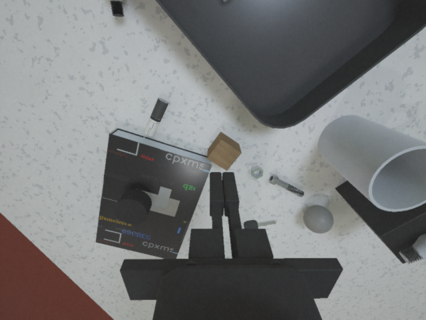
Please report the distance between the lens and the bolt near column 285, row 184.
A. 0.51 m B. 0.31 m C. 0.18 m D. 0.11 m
B
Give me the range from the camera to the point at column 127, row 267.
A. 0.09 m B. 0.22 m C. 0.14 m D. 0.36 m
A
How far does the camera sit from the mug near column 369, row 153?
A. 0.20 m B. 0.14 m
A
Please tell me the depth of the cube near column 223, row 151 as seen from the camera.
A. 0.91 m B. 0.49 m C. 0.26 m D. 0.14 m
C
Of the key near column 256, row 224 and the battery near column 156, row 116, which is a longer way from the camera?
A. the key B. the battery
A
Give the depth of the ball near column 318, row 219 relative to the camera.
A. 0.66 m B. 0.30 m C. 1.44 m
B
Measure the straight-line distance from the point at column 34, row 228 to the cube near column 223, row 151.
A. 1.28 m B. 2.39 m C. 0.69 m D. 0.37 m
D
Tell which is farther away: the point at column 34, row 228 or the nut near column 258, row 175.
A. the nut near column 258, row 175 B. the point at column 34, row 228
B
